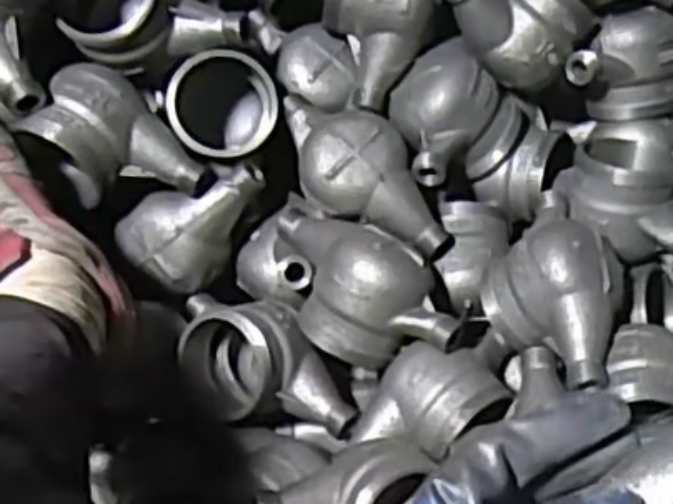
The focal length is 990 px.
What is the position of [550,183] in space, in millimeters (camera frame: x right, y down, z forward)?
(165, -53, 750)

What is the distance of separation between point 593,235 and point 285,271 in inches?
8.75

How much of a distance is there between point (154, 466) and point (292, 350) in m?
0.13

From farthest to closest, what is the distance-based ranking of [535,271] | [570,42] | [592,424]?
[570,42]
[535,271]
[592,424]

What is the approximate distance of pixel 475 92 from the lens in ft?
2.36

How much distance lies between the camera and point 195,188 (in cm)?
72.6

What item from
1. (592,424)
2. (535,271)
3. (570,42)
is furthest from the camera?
(570,42)

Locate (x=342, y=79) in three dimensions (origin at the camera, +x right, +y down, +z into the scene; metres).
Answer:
(0.005, -0.132, 0.759)

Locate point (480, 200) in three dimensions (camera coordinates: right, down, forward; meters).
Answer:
(0.113, -0.041, 0.770)

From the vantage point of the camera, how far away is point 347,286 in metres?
0.68

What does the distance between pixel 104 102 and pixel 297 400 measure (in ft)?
0.80

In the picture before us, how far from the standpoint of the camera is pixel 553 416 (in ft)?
1.11

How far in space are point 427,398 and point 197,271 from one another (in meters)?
0.20

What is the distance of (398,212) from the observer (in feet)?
2.35

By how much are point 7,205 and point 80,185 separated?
9.7 cm

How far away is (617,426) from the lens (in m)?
0.34

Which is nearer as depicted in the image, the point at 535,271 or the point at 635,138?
the point at 535,271

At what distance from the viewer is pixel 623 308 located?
2.294 ft

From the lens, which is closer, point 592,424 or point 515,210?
point 592,424

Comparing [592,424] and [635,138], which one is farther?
[635,138]

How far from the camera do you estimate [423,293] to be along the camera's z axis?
691 millimetres

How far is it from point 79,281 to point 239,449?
17.0 cm

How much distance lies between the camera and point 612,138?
748 millimetres
